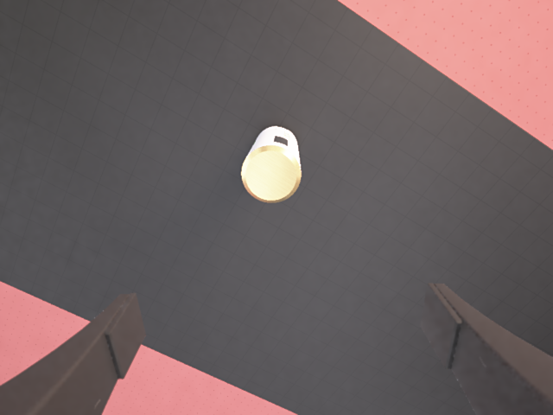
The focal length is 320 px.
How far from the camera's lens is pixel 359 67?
1.219ft

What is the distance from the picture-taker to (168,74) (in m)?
0.38

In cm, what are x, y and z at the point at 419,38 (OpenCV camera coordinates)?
(50.9, -60.1, 115.0)

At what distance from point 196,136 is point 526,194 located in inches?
17.01

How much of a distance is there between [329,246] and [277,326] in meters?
0.16

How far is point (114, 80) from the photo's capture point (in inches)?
15.22

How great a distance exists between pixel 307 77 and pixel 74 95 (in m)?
0.28

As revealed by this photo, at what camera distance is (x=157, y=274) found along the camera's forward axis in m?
0.48

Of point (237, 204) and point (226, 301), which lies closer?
point (237, 204)

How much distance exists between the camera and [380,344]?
517 millimetres

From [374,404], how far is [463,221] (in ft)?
1.18

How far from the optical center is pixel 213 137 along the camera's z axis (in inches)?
16.01

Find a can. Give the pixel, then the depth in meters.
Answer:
[272, 166], 0.280 meters

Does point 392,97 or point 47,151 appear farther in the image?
point 47,151

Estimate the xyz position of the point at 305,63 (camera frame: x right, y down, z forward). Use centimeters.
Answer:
(3.3, -16.6, 37.2)

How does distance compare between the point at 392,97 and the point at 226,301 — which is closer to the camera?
the point at 392,97

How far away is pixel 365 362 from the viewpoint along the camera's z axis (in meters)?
0.53

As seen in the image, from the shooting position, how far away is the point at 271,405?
184.4 centimetres
